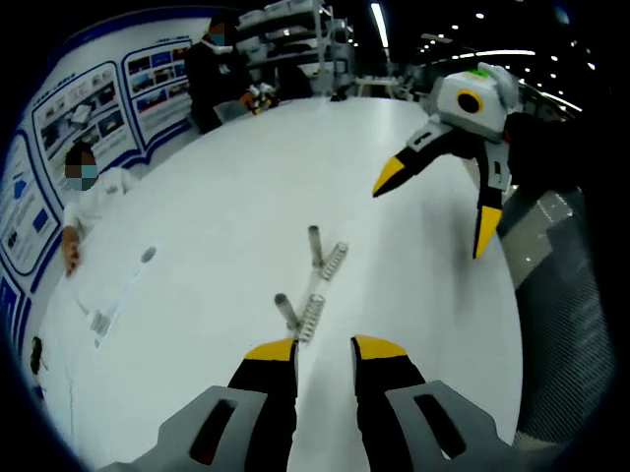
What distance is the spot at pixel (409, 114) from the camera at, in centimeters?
81.8 cm
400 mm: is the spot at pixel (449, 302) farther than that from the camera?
no
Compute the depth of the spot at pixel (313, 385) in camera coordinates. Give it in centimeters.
15.7 cm
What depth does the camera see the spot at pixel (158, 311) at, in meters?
0.216 m
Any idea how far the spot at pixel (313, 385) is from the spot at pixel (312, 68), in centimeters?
376.1 cm
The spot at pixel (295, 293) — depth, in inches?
9.0 in
